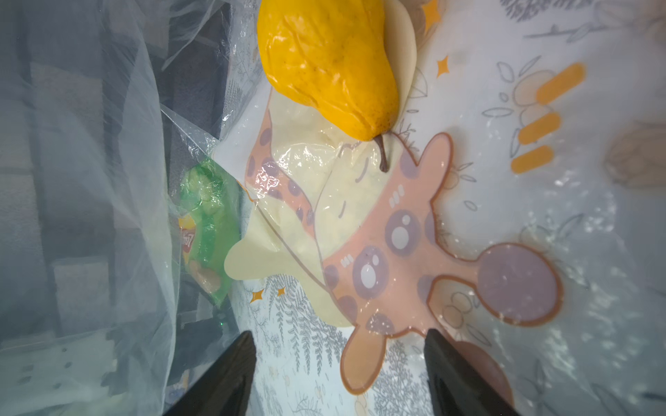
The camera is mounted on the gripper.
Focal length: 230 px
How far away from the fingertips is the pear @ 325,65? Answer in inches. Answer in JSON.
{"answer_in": 4.7}
